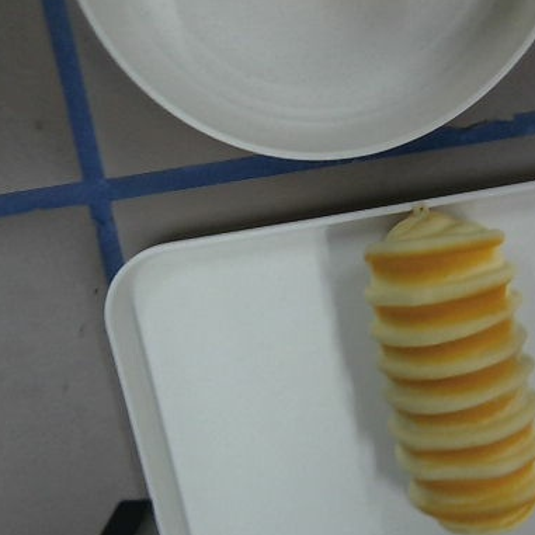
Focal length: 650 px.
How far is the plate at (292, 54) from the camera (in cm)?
24.7
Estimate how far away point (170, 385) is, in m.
0.318
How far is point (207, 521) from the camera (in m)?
0.339
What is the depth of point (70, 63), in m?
0.279
